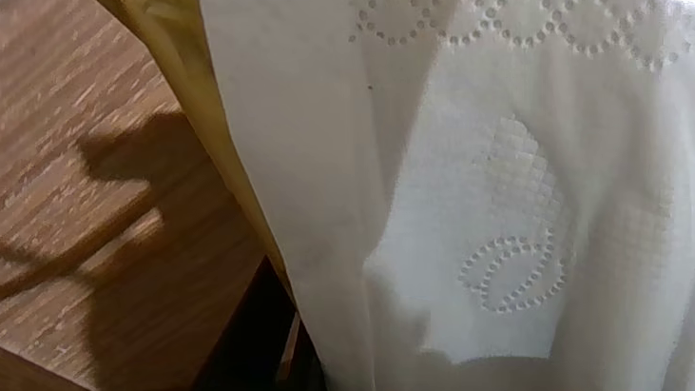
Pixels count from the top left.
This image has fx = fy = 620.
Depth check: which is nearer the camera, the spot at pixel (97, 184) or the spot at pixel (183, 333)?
spot at pixel (97, 184)

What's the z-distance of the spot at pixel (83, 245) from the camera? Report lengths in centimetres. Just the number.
20.7

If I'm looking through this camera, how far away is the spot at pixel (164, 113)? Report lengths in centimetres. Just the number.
18.5

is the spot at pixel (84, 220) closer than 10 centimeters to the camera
nope

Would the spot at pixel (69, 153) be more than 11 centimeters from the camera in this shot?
yep

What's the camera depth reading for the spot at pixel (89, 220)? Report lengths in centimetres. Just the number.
20.2

